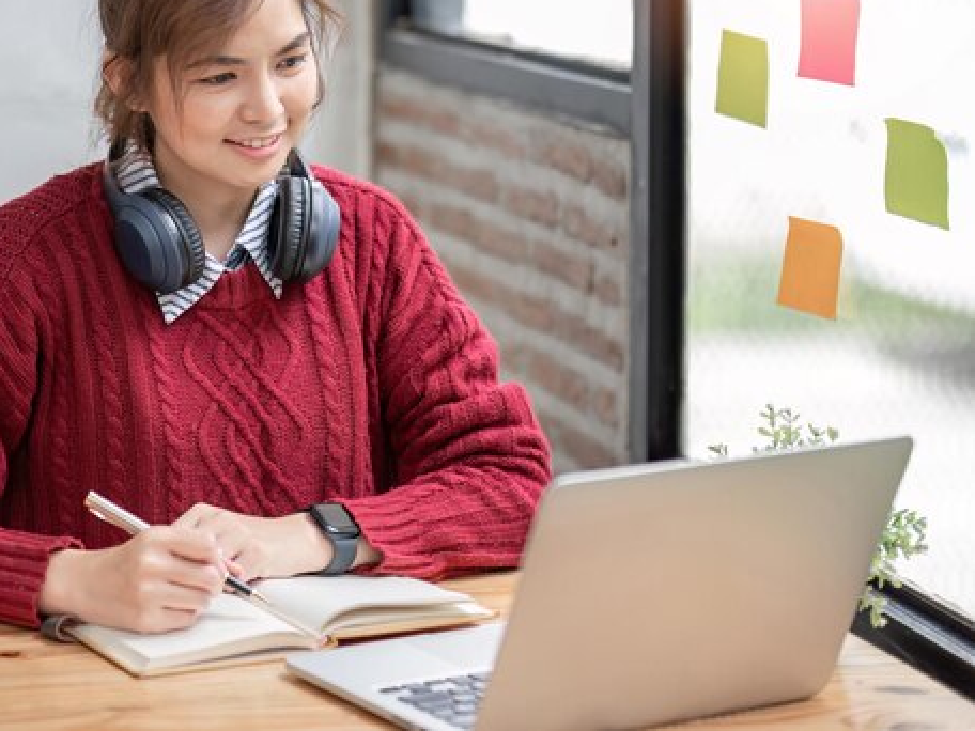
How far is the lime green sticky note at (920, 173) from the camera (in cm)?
275.4
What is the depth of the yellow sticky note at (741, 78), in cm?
302.8
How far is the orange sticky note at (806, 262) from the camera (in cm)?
293.7
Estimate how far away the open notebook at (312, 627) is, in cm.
249.3
